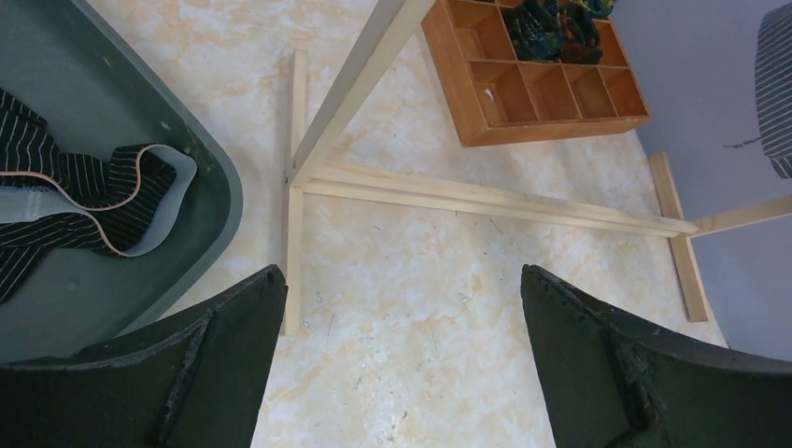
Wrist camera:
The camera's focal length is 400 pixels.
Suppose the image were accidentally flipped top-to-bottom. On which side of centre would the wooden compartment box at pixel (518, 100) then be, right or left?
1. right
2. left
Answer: 1. right
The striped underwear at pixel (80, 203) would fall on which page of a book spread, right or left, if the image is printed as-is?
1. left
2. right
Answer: 1. left
